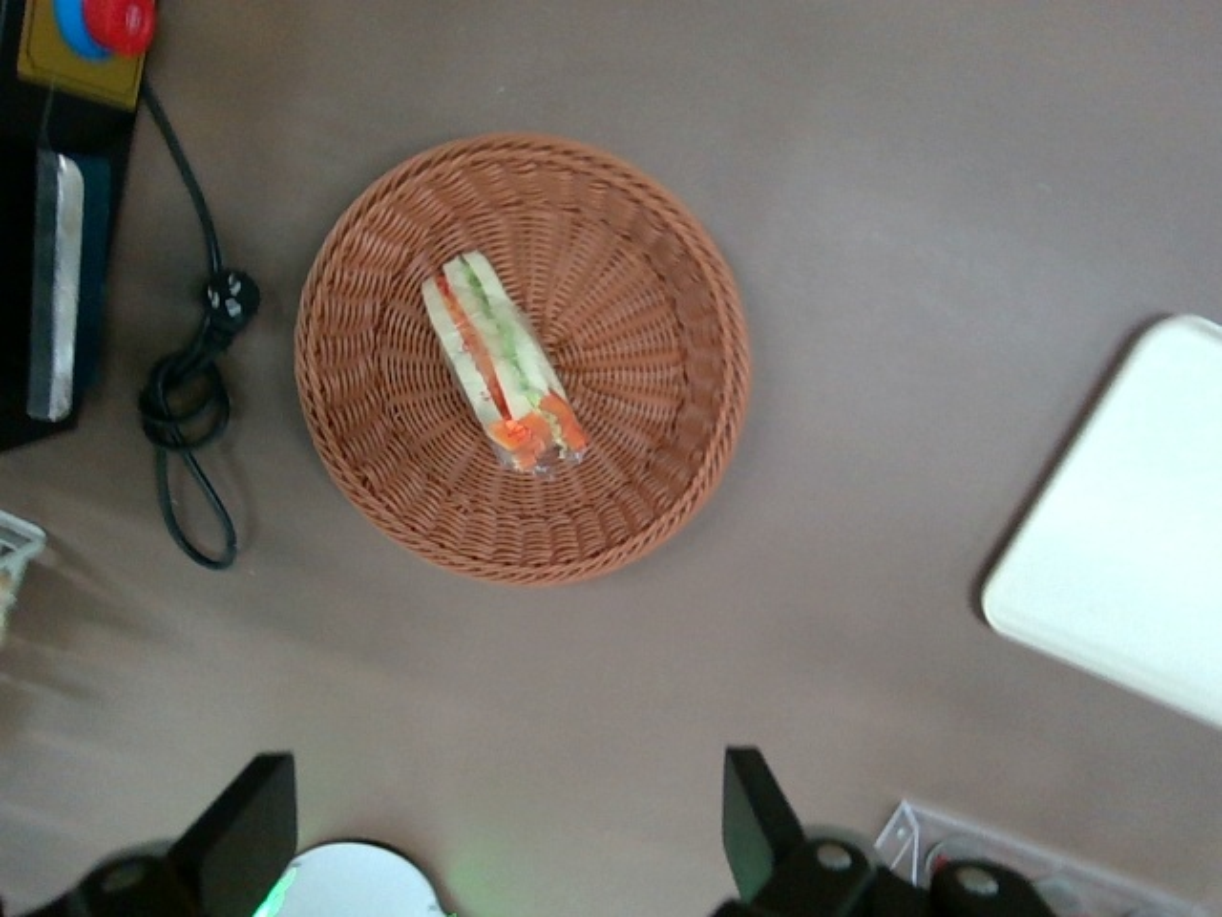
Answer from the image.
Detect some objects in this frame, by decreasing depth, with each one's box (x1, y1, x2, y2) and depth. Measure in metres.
1. clear plastic container: [874, 800, 1207, 917]; 0.647 m
2. white rectangular board: [981, 315, 1222, 726]; 0.574 m
3. black power cable: [139, 82, 260, 569]; 0.535 m
4. brown wicker basket: [296, 134, 748, 585]; 0.506 m
5. wrapped sandwich: [422, 252, 586, 474]; 0.434 m

